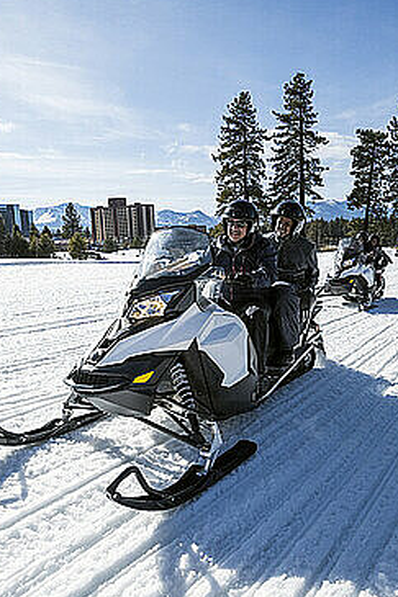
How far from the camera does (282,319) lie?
4.56 metres

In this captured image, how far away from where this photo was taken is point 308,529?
2.55 meters

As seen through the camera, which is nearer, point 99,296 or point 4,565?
point 4,565

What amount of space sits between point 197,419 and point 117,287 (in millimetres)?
10692

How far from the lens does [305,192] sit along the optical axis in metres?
31.2

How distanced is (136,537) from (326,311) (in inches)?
307

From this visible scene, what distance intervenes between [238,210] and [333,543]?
9.69 feet

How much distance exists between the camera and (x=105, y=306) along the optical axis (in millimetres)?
9933

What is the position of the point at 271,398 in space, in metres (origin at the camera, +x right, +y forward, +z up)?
(0.69, 4.67, -0.96)

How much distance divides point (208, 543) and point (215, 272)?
5.89ft

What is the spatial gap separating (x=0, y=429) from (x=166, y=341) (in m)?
1.39

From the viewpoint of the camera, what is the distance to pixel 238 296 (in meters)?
4.46

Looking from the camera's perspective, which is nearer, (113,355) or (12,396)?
(113,355)

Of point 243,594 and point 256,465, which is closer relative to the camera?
point 243,594

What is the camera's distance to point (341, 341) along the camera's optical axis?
7275mm

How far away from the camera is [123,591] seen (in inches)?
83.7

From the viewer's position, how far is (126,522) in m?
2.63

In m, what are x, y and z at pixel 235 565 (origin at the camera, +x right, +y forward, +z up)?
(0.17, 2.29, -1.26)

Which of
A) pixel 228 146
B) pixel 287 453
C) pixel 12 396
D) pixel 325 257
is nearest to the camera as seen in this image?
pixel 287 453

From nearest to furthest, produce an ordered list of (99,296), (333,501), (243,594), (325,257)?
(243,594)
(333,501)
(99,296)
(325,257)

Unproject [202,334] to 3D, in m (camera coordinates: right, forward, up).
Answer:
(0.02, 3.27, -0.24)

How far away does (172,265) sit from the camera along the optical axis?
3292mm

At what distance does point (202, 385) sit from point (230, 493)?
2.34 ft
